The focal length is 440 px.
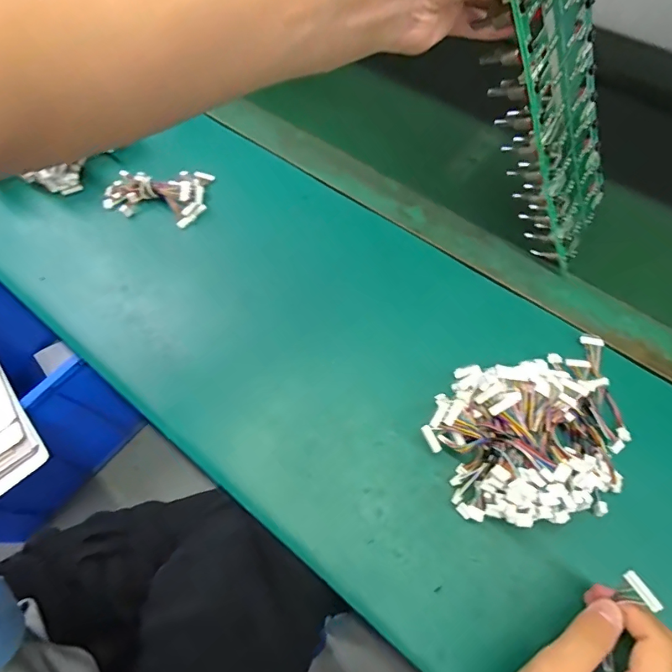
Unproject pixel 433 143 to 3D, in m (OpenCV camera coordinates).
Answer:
(0.111, -0.219, 0.501)

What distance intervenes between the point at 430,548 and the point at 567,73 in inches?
14.56

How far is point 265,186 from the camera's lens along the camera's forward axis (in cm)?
51.1

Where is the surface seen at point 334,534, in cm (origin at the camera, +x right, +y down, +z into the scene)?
(-0.1, 15.8, 35.3)

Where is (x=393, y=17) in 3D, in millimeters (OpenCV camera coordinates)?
(30, -166, 230)

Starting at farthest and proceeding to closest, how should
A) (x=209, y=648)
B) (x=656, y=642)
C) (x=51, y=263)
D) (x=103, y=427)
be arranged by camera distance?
(x=103, y=427) → (x=51, y=263) → (x=209, y=648) → (x=656, y=642)

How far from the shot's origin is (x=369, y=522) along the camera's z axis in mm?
355

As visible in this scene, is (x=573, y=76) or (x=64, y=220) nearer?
(x=573, y=76)

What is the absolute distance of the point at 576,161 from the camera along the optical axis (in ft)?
1.250

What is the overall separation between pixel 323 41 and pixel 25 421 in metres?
0.814

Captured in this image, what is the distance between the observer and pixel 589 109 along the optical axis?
372mm

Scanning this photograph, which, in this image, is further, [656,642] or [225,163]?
[225,163]

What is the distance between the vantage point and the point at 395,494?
0.364 meters

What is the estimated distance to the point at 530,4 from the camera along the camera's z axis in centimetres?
25.7

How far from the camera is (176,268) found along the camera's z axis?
47.7 cm

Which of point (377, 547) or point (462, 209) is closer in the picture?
point (377, 547)

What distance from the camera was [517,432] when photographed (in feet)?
1.098

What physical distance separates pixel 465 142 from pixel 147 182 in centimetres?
36.4

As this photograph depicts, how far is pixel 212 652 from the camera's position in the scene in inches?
15.77

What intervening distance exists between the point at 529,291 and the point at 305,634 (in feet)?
1.309

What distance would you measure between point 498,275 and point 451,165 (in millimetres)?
158

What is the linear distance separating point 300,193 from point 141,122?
0.905ft

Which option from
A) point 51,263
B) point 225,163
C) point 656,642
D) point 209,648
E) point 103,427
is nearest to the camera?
point 656,642
